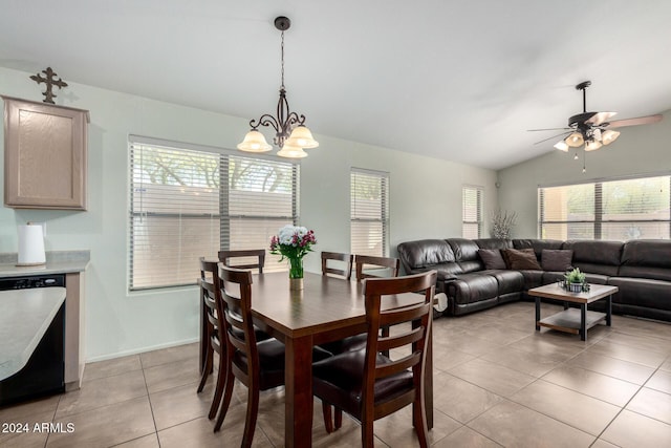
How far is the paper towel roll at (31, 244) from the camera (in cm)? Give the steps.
Edge pixels: (31, 222), (31, 265)
Actual span: about 34.1 cm
Span in the image = 265 - 222 = 43 px
Focal length: about 310 px
Distance = focal length * actual span / span in the image = 310 * 34.1 / 43 = 245.8 cm
